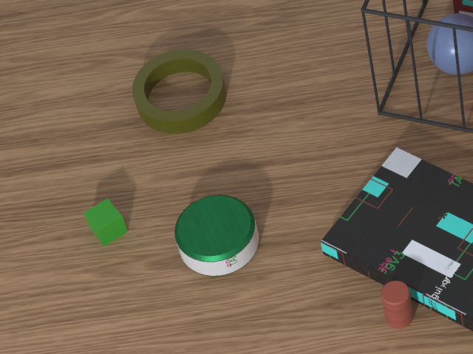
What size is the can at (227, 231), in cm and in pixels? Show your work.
Physical size ≈ 8.4 cm
Endpoints: (178, 248), (255, 222)
Apparent size = √((255 − 178)² + (248 − 222)²) = 81 px
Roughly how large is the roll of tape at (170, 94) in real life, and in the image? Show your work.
Physical size ≈ 10.2 cm
Endpoints: (136, 106), (223, 77)
Apparent size = √((223 − 136)² + (106 − 77)²) = 92 px
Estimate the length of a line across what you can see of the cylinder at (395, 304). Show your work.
Physical size ≈ 2.8 cm
Endpoints: (383, 307), (411, 302)
Apparent size = √((411 − 383)² + (307 − 302)²) = 28 px
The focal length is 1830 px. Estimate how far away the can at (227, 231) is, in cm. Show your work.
Depth = focal length × physical size / apparent size = 1830 × 8.4 / 81 = 189.8 cm
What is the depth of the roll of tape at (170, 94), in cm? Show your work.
Depth = focal length × physical size / apparent size = 1830 × 10.2 / 92 = 202.9 cm
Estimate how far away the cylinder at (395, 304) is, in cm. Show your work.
Depth = focal length × physical size / apparent size = 1830 × 2.8 / 28 = 183.0 cm
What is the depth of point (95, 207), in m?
1.941
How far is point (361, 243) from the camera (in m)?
1.866
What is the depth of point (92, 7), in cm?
216.2
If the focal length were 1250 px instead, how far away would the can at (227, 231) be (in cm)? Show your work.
Depth = focal length × physical size / apparent size = 1250 × 8.4 / 81 = 129.6 cm
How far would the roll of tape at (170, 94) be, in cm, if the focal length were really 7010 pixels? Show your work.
Depth = focal length × physical size / apparent size = 7010 × 10.2 / 92 = 777.2 cm
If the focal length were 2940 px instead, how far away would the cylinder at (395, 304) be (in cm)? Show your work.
Depth = focal length × physical size / apparent size = 2940 × 2.8 / 28 = 294.0 cm
